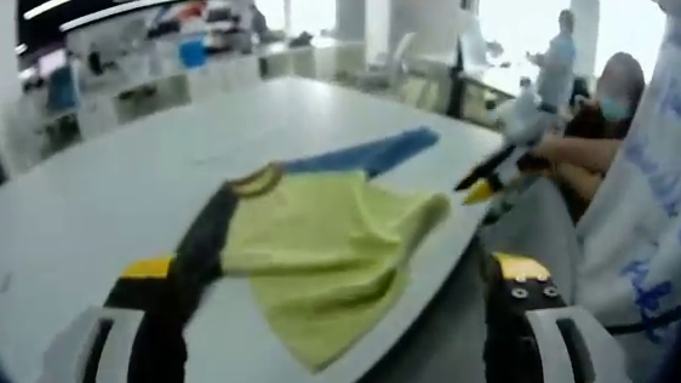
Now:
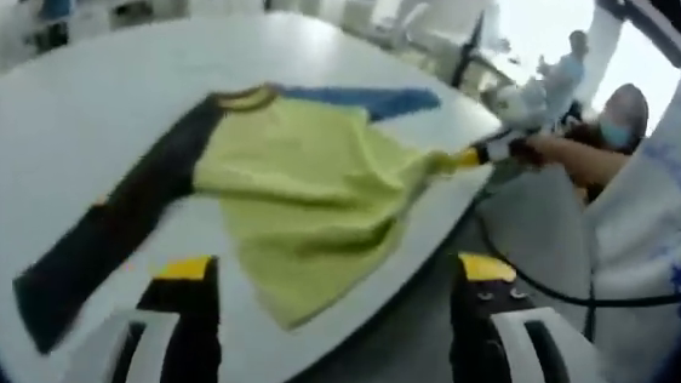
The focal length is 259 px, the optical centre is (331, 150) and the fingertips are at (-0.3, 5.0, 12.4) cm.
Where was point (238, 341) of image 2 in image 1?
out of view
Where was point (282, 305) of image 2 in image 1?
[308, 354]
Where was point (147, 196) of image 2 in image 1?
[185, 284]
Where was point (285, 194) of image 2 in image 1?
[299, 265]
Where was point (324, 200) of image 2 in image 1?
[333, 264]
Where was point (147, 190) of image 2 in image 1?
[184, 280]
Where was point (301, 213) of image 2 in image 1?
[314, 279]
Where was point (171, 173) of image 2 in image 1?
[202, 262]
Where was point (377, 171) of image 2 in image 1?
[375, 230]
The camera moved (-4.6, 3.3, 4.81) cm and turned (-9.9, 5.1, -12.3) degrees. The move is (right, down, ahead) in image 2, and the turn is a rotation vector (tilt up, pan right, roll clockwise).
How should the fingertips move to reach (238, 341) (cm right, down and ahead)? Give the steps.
Match in image 1: out of view, so can't triangulate
Depth ≈ 16.1 cm
Right of the camera ≈ -7.8 cm
Down from the camera ≈ 15.9 cm
From the fingertips = (right, down, depth) - fingertips = (-7.8, 15.9, 16.1) - (-0.3, 5.0, 12.4) = (-7.5, 10.9, 3.7) cm
Between the fingers? no
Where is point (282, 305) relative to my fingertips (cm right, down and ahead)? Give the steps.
Match in image 1: (308, 354)
Lens distortion: too large to triangulate
Depth ≈ 19.4 cm
Right of the camera ≈ -4.3 cm
Down from the camera ≈ 13.6 cm
From the fingertips = (right, down, depth) - fingertips = (-4.3, 13.6, 19.4) - (-0.3, 5.0, 12.4) = (-4.0, 8.6, 7.0) cm
Between the fingers? no
